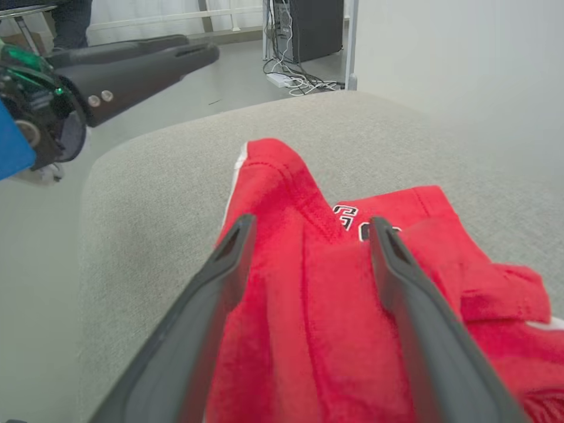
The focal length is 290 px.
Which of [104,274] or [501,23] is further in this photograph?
[501,23]

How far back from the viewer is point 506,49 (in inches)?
19.61

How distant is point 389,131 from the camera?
1.292 feet

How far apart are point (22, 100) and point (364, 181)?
0.834ft

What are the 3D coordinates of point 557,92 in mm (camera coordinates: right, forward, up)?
(495, 443, 215)

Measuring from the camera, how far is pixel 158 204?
280 mm

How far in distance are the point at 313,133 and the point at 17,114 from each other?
0.308 meters

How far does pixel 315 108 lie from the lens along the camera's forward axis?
0.458m

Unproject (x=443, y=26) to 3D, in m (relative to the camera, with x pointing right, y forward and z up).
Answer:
(0.371, 0.603, 0.428)

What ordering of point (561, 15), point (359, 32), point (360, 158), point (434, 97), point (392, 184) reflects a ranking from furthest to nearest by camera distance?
point (359, 32) → point (434, 97) → point (561, 15) → point (360, 158) → point (392, 184)

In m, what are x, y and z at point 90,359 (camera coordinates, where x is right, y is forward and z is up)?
(-0.117, 0.187, -0.091)

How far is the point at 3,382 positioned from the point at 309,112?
70.6cm

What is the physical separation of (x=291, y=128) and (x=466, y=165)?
0.754 feet

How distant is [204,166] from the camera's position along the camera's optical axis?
1.064ft

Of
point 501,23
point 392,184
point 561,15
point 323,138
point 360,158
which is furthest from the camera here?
point 501,23

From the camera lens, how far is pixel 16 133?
0.386 ft

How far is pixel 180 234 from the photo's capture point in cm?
25.0

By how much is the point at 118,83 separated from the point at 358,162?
23.9 centimetres

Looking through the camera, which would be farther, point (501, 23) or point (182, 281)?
point (501, 23)

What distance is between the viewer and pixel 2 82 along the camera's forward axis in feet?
0.378

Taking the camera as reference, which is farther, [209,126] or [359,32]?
[359,32]

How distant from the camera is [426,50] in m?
0.660

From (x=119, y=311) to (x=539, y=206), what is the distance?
0.382m
